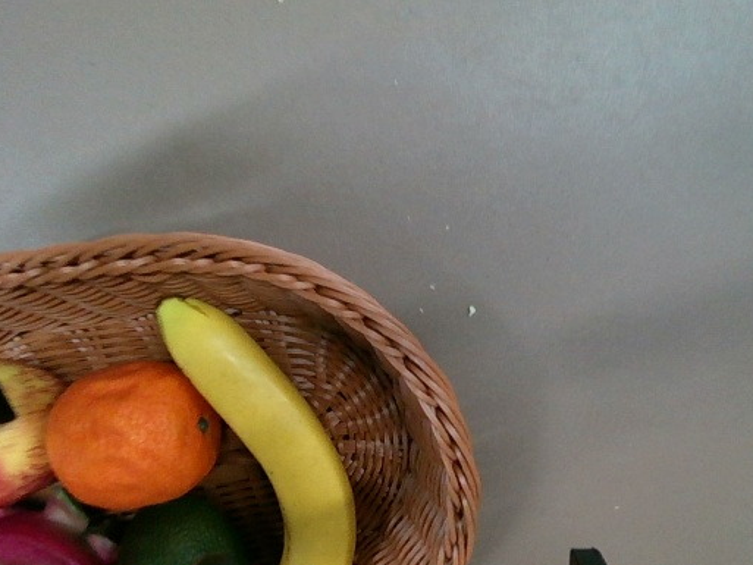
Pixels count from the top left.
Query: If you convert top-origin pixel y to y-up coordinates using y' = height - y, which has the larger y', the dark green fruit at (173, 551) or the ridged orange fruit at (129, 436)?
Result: the ridged orange fruit
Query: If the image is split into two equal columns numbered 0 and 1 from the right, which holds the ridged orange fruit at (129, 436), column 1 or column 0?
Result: column 1
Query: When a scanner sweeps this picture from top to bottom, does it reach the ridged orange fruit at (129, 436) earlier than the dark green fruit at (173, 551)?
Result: yes
